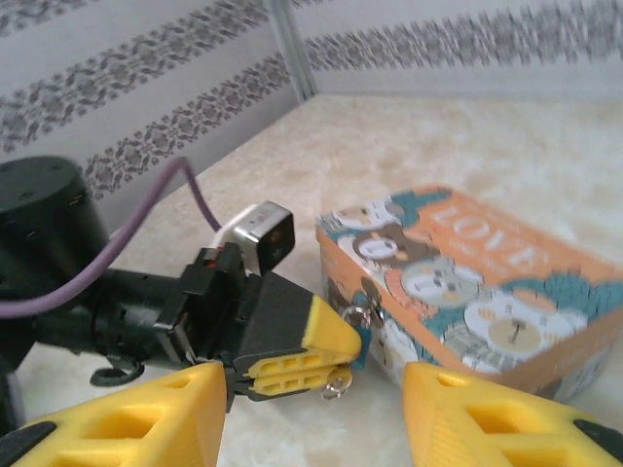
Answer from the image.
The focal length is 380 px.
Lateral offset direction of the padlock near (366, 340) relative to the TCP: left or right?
right
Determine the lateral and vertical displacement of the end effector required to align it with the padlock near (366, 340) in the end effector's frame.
right: 3.2 cm, down: 8.2 cm
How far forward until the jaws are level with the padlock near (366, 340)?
11.0 cm
